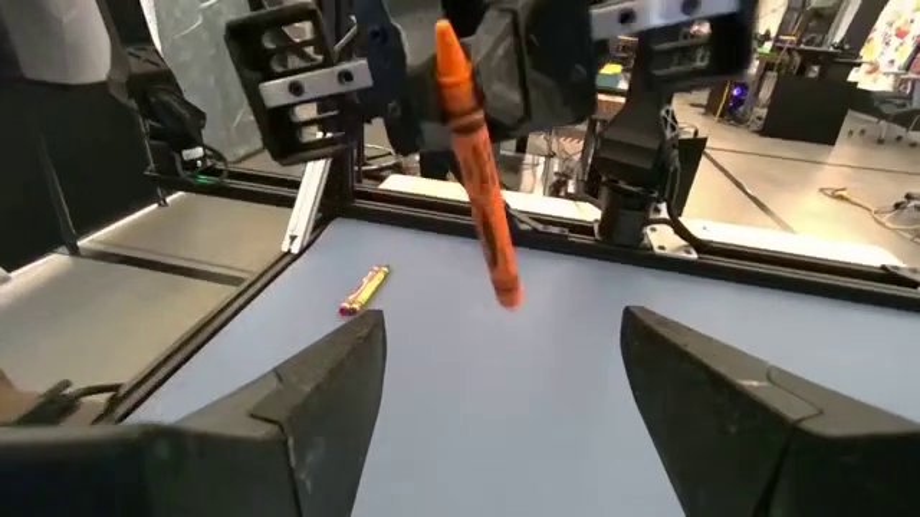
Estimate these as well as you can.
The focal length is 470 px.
forward reach from fingertips to the crayon seen at x=352, y=303	28.5 centimetres
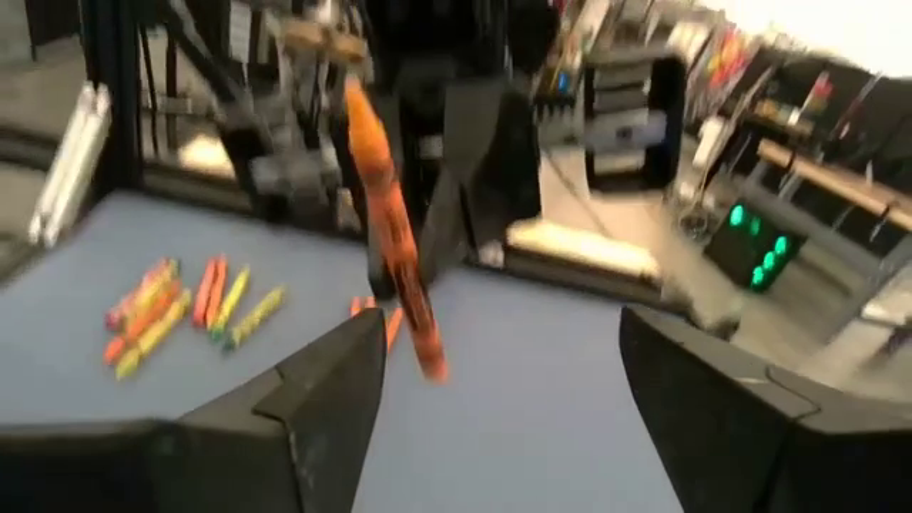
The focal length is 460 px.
forward reach from fingertips to the orange crayon seen at x=368, y=144	0.7 centimetres
